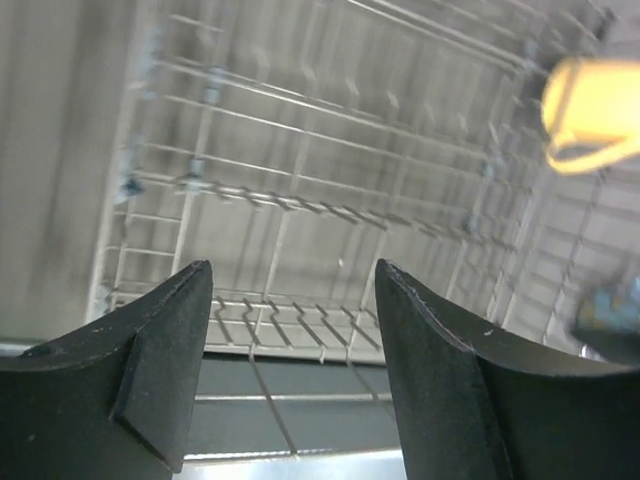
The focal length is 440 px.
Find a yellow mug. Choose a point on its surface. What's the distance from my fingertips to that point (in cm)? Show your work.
Where the fingertips would meet: at (292, 269), depth ≈ 14.9 cm
Yellow mug: at (593, 95), depth ≈ 41.0 cm
Ahead = object depth - fingertip depth = 41.0 - 14.9 = 26.1 cm
Right of the fingertips ≈ 28.9 cm
Down from the fingertips ≈ -13.2 cm
Total distance = sqrt(ahead^2 + right^2 + down^2) = sqrt(26.1^2 + 28.9^2 + (-13.2)^2) = 41.1 cm
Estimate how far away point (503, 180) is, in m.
0.518
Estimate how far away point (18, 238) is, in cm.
35.9
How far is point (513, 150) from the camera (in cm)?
51.0
